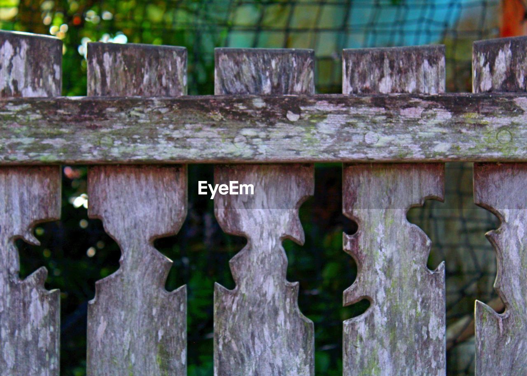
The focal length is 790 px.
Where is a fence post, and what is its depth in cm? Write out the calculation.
Pixel: (390, 233)
Endpoints: (392, 48), (398, 375)
Size in the image = sqrt((398 - 392)^2 + (375 - 48)^2) = 327 px
Physical size: about 29.7 cm
Depth = focal length * physical size / size in the image = 790 * 29.7 / 327 = 71.8 cm
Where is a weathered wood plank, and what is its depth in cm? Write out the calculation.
Pixel: (135, 225)
Endpoints: (137, 46), (137, 372)
Size in the image = 372 - 46 = 326 px
Physical size: about 29.8 cm
Depth = focal length * physical size / size in the image = 790 * 29.8 / 326 = 72.2 cm
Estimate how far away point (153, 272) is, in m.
0.720
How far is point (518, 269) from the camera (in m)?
0.721
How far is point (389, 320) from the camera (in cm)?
71.7
